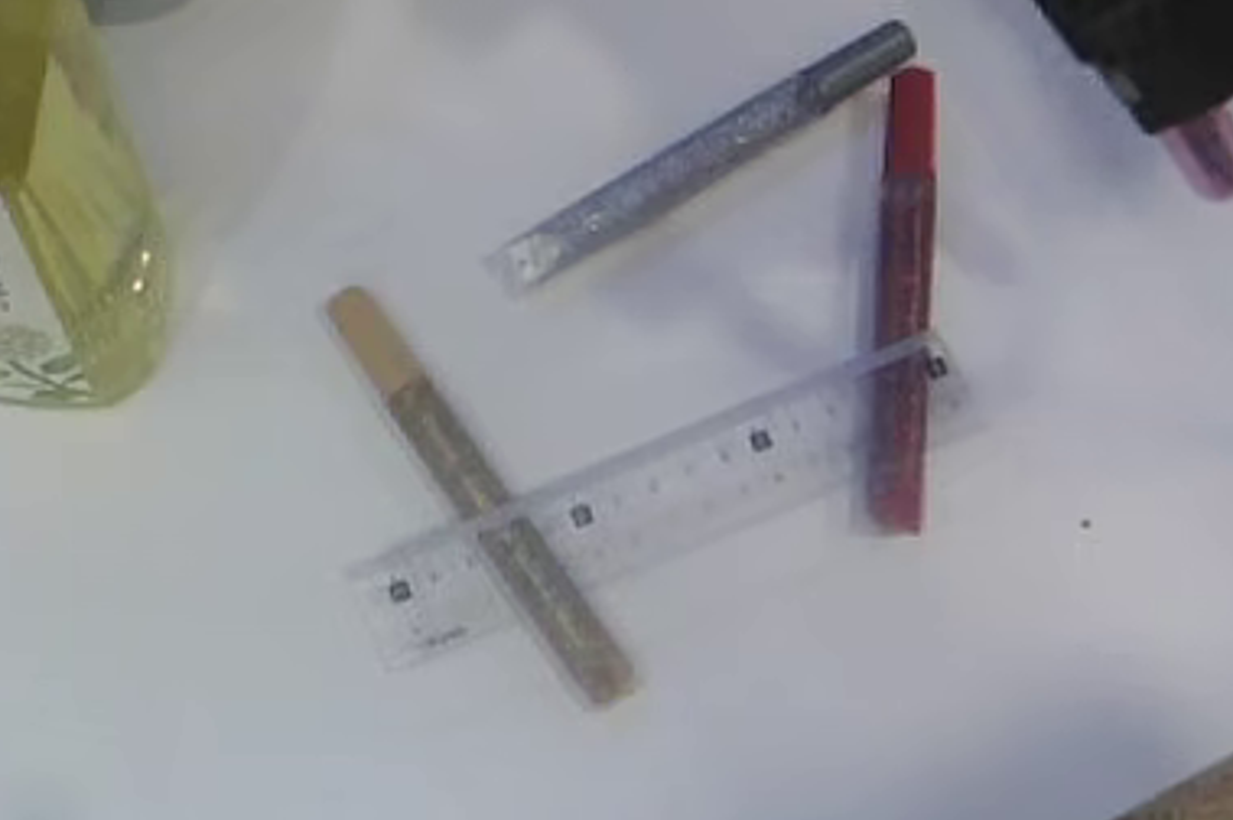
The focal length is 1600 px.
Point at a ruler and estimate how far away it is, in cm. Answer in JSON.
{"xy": [785, 450], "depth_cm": 42.0}
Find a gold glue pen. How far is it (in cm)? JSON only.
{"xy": [531, 574], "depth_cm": 40.8}
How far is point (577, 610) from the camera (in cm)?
40.5
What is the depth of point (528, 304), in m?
0.431
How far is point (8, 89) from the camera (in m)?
0.303
